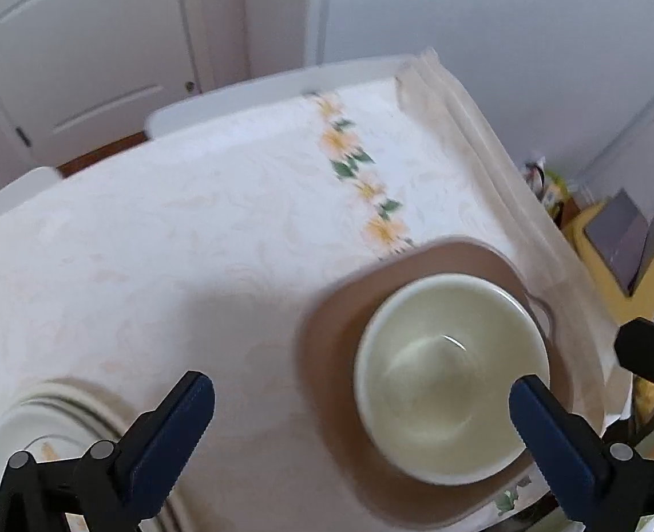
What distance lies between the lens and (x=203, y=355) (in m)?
0.24

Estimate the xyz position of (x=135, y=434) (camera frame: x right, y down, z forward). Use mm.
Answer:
(-48, 40, 70)

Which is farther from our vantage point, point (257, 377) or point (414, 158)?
point (414, 158)

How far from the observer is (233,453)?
0.21 meters

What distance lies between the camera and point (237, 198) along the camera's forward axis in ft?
0.92

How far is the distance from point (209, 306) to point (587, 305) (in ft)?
0.91

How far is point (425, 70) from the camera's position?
0.28 m

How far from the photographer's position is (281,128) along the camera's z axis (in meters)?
0.30

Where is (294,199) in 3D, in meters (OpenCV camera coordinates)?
(-0.026, -0.054, 0.281)

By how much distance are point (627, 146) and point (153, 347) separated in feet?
4.09

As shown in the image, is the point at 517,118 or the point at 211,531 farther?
the point at 517,118

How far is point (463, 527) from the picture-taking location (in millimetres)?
184

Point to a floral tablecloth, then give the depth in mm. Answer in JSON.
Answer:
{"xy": [203, 245], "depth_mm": 265}

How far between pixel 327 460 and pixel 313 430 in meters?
0.02

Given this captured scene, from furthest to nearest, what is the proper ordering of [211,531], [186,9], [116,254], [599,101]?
[186,9] > [599,101] > [116,254] > [211,531]

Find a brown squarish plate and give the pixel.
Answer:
(339, 349)

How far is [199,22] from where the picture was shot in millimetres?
888

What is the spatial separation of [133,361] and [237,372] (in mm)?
84

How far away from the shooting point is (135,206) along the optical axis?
26.9 cm
